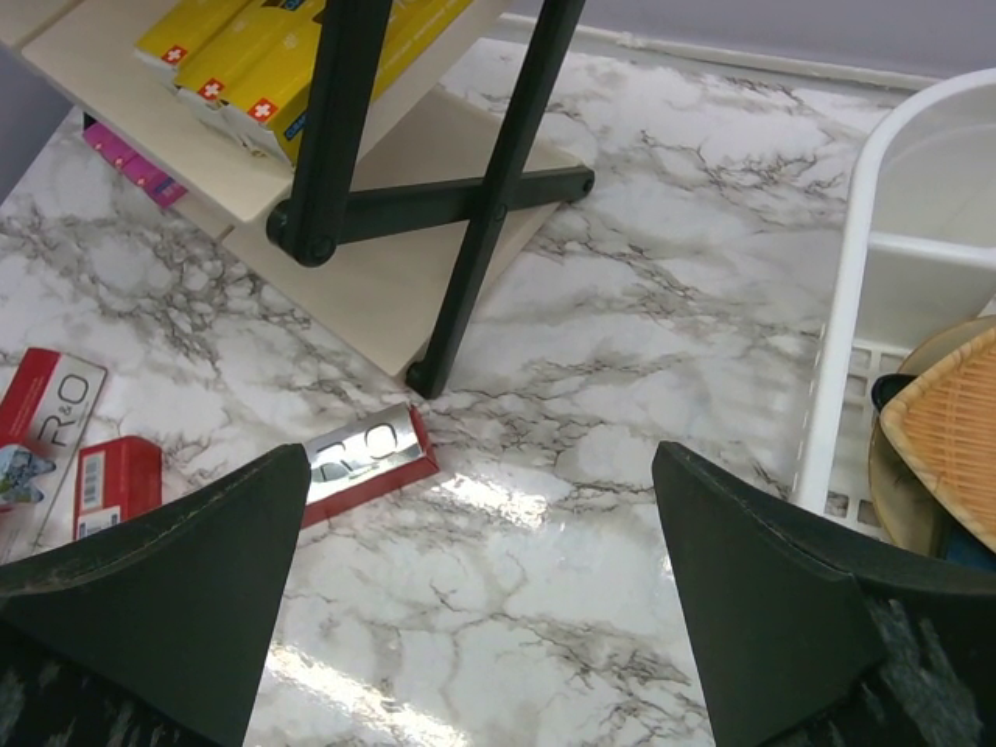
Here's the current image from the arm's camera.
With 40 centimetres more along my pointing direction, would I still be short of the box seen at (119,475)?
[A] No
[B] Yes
[A]
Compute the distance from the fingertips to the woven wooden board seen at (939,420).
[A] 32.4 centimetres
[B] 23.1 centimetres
[A]
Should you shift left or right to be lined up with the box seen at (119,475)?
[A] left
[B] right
[A]
